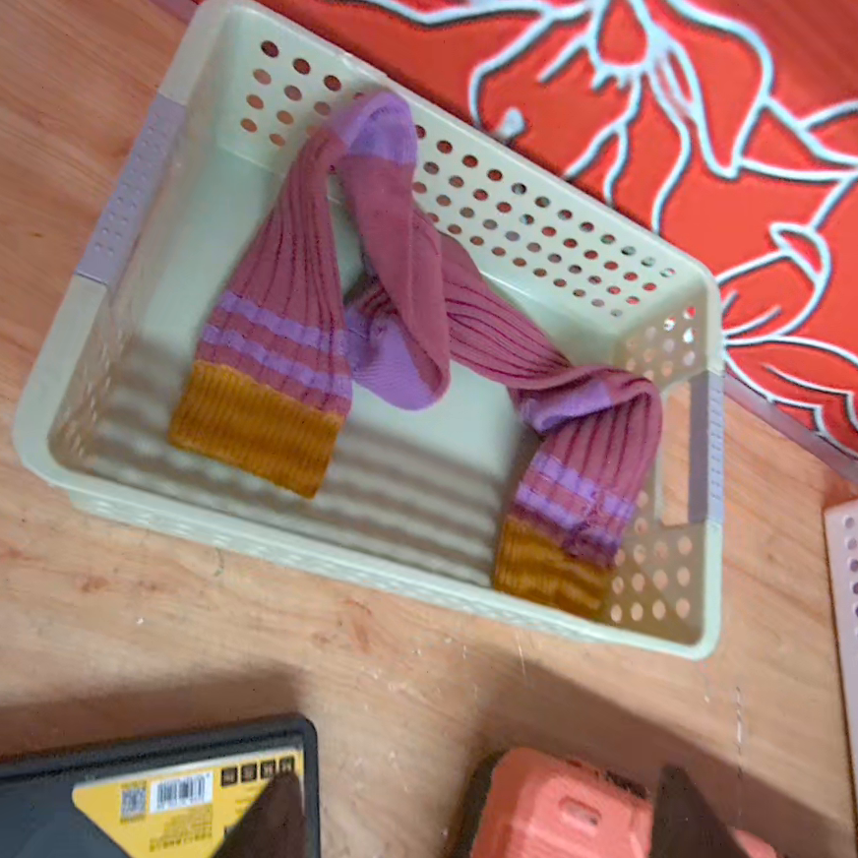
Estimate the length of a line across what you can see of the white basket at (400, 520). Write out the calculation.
Physical size ≈ 29.3 cm
Edges: (98, 223), (721, 511)
Apparent size = √((721 − 98)² + (511 − 223)²) = 686 px
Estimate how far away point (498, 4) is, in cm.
34.5
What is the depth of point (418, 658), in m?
0.324
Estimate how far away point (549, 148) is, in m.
0.406
